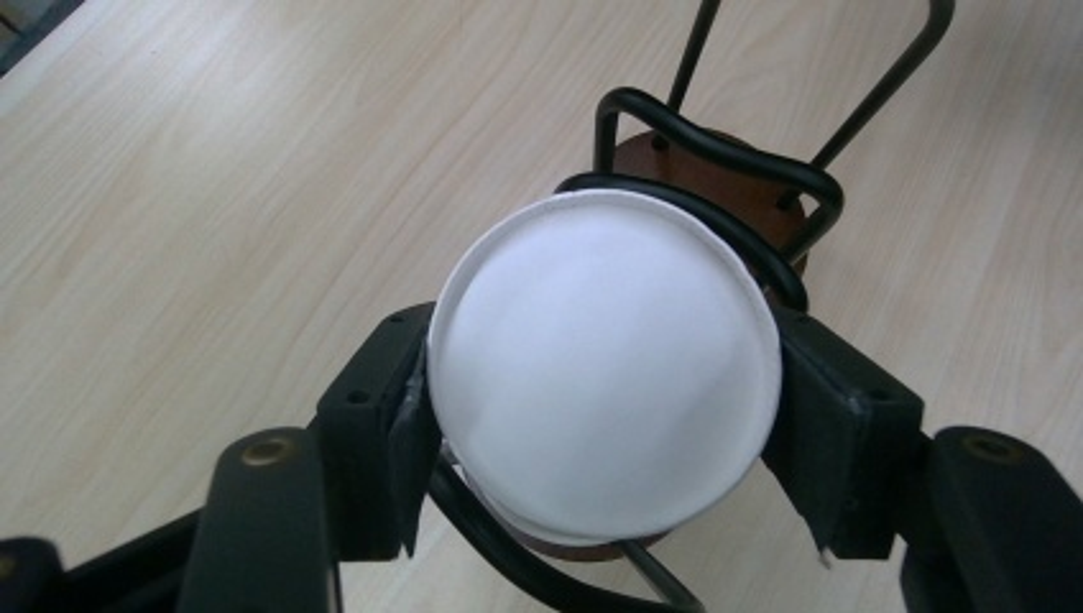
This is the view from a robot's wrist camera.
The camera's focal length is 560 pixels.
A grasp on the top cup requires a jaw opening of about five centimetres.
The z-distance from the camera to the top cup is eight centimetres.
